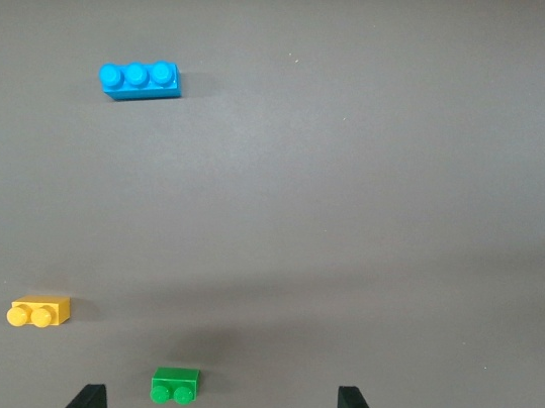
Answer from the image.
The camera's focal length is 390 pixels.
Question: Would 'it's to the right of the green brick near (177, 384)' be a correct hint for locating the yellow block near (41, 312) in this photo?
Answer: no

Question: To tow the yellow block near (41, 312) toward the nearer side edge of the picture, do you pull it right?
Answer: no

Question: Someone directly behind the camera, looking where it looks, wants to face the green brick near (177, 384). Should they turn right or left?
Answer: left

